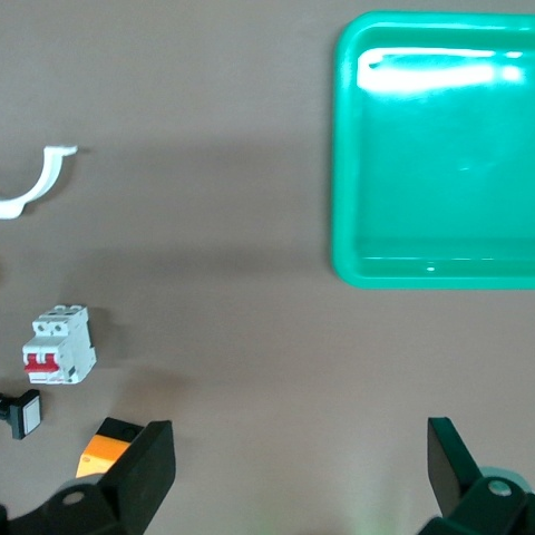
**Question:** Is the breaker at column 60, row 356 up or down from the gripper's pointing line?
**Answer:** Move the gripper down.

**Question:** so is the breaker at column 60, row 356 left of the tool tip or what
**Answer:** yes

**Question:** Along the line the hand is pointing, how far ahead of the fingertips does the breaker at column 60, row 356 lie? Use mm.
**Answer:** Looks like 275 mm.

